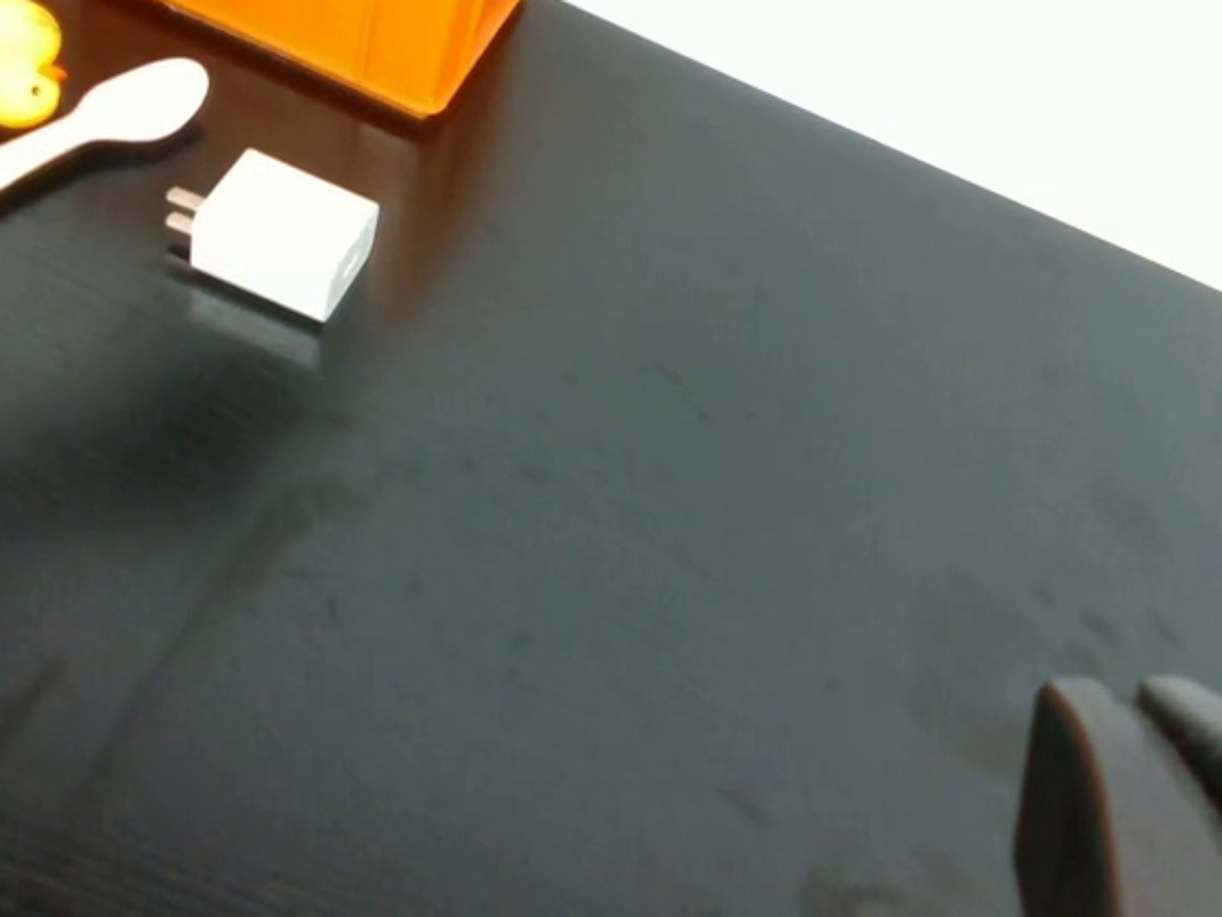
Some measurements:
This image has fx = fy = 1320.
A straight line from the white adapter seen at (277, 231) to the spoon seen at (147, 101) would be 0.100 meters long.
The width of the white adapter seen at (277, 231) is 0.051 meters.
The real-world length of the white adapter seen at (277, 231) comes to approximately 0.073 meters.
The white adapter seen at (277, 231) has a depth from the camera of 0.486 meters.
